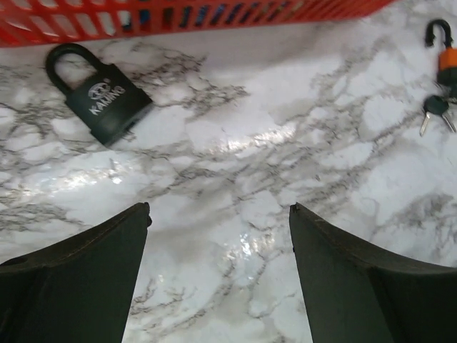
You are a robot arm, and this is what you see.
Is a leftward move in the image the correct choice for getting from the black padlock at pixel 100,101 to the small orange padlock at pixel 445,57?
No.
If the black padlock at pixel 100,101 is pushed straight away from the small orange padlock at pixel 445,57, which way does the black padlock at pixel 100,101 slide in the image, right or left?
Left.
